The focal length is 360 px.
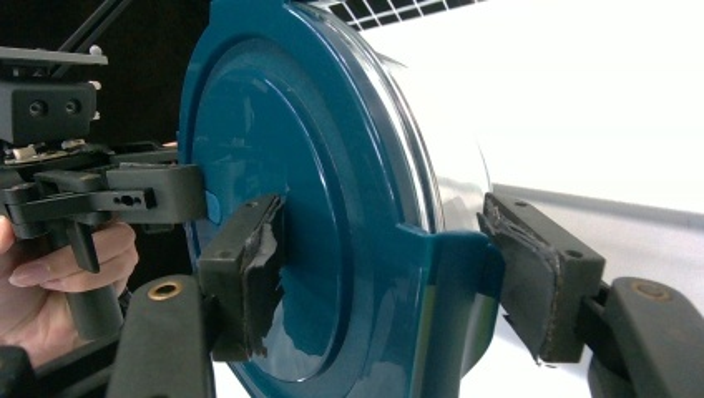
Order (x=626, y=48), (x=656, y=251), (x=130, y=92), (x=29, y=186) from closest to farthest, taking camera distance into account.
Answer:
(x=29, y=186) < (x=656, y=251) < (x=626, y=48) < (x=130, y=92)

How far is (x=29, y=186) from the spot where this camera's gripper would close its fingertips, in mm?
161

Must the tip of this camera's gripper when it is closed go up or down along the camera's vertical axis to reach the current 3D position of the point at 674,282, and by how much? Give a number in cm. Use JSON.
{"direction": "down", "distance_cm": 5.6}

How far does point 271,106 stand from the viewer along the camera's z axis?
9.6 cm

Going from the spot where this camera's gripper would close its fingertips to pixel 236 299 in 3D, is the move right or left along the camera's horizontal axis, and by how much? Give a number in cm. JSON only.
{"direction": "left", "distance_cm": 2.9}

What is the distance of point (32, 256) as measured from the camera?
19.0 centimetres

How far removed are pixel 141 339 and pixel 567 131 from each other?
0.43 meters

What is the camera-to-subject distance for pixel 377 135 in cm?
6.9

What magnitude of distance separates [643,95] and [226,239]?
430 mm

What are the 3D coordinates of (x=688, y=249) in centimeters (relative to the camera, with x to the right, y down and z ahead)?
(25.5, 3.9, 27.2)

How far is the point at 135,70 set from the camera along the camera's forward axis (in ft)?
3.33

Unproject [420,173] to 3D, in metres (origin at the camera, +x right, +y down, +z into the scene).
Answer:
(0.014, -0.005, 0.070)

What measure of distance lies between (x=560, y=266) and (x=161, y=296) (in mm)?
69

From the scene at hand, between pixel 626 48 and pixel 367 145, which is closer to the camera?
pixel 367 145

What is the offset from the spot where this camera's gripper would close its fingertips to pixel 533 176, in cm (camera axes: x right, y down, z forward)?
(18.2, -3.0, 26.4)

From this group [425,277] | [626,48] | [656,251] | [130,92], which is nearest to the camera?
[425,277]

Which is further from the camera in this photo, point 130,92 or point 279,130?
point 130,92

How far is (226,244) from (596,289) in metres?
0.07

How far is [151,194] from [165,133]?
1151mm

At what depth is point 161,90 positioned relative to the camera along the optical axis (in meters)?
1.09

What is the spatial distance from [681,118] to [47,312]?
0.51 meters

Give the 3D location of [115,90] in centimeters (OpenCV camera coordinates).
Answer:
(-66.2, -30.4, 100.5)

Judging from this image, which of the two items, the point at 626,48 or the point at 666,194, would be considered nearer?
the point at 666,194

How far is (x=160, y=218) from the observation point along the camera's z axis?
14.7 cm

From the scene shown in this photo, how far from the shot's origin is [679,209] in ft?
0.94

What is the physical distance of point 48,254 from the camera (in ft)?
0.63

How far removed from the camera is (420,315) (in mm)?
64
